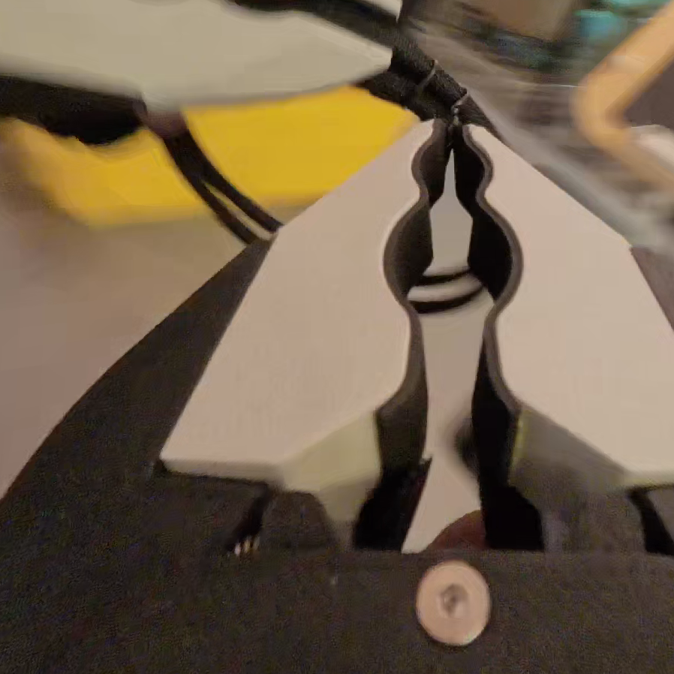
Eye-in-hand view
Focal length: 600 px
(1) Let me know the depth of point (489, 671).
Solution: About 5.2 centimetres.
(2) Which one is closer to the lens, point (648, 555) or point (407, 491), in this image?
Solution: Point (648, 555).
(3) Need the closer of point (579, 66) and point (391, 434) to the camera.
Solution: Point (391, 434).
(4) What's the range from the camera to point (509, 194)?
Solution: About 10.0 centimetres.
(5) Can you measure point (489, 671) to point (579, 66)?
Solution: About 507.2 centimetres.
